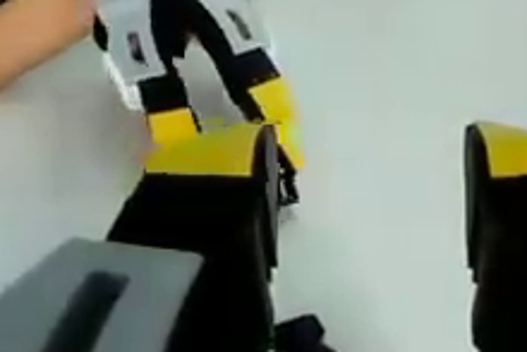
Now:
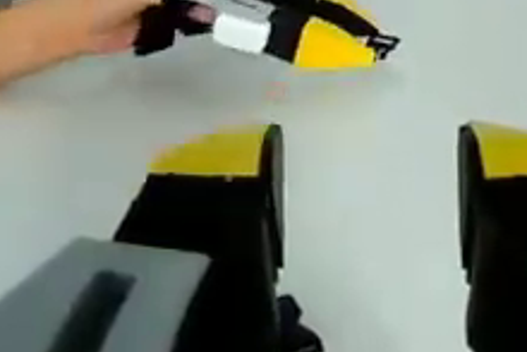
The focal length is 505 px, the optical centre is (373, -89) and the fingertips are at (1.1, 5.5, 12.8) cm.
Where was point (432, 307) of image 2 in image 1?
[441, 318]
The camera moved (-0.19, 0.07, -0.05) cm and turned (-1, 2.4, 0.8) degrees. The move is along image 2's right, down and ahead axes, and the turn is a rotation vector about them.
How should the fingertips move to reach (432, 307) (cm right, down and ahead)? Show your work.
Match in image 1: (441, 318)
Lens distortion: too large to triangulate
Depth by eye ≈ 13.7 cm
Right of the camera ≈ 2.1 cm
Down from the camera ≈ 14.0 cm
Offset = (right, down, depth) - fingertips = (2.1, 14.0, 13.7) - (1.1, 5.5, 12.8) = (1.0, 8.5, 0.9) cm
Between the fingers? no
